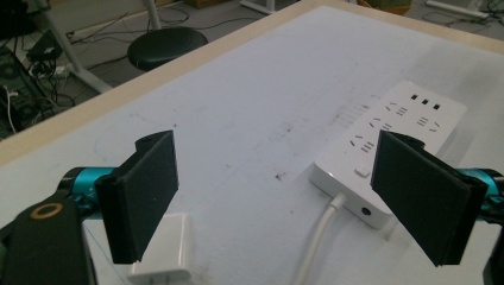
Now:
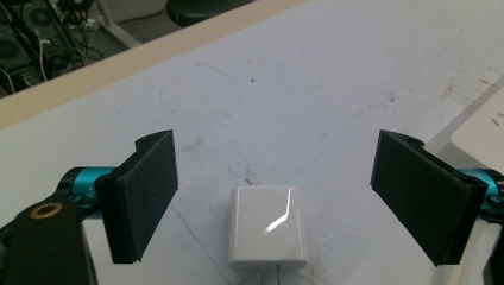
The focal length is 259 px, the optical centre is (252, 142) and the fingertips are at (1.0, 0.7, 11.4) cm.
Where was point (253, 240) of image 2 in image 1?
[149, 257]
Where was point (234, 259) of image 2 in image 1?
[132, 274]
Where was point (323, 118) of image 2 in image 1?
[230, 152]
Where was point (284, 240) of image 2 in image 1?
[172, 255]
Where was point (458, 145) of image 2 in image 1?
[318, 165]
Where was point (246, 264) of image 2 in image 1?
[142, 277]
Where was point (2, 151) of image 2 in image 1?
out of view
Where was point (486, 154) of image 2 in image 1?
[339, 170]
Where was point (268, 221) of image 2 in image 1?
[163, 241]
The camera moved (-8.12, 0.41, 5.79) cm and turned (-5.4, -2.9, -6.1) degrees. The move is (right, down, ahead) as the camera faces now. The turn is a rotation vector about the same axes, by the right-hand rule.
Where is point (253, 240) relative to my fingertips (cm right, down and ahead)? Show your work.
Same point in image 1: (149, 257)
Lens distortion: small
Corrected for the turn = (149, 257) rotated by (5.4, 2.9, 6.1) degrees = (157, 217)
Disparity in x = 157 - 253 = -96 px
Pixels from centre = 157 - 252 = -95 px
Depth = (focal length × move right - pixels from centre × move ahead) / disparity = (259 × (-8.12) - (-95) × 5.79) / (-96) = (-2103.08 - (-550.05)) / (-96) = -1553.03 / (-96) = 16.2 cm
Right of the camera = (x - centre x) × depth / focal length = (253 - 252) × 16.2 / 259 = 0.1 cm
Down from the camera = (y - centre y) × depth / focal length = (240 - 142) × 16.2 / 259 = 6.1 cm
From the fingertips = (right, down, depth) - fingertips = (0.1, 6.1, 16.2) - (1.0, 0.7, 11.4) = (-0.9, 5.4, 4.8) cm
Between the fingers? no
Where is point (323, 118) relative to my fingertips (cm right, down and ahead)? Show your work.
Same point in image 1: (230, 152)
Lens distortion: small
Corrected for the turn = (230, 152) rotated by (5.4, 2.9, 6.1) degrees = (243, 126)
Disparity in x = 243 - 323 = -80 px
Pixels from centre = 243 - 252 = -9 px
Depth = (focal length × move right - pixels from centre × move ahead) / disparity = (259 × (-8.12) - (-9) × 5.79) / (-80) = (-2103.08 - (-52.11)) / (-80) = -2050.97 / (-80) = 25.6 cm
Right of the camera = (x - centre x) × depth / focal length = (323 - 252) × 25.6 / 259 = 7.0 cm
Down from the camera = (y - centre y) × depth / focal length = (118 - 142) × 25.6 / 259 = -2.4 cm
From the fingertips = (right, down, depth) - fingertips = (7.0, -2.4, 25.6) - (1.0, 0.7, 11.4) = (6.0, -3.1, 14.2) cm
Between the fingers? no
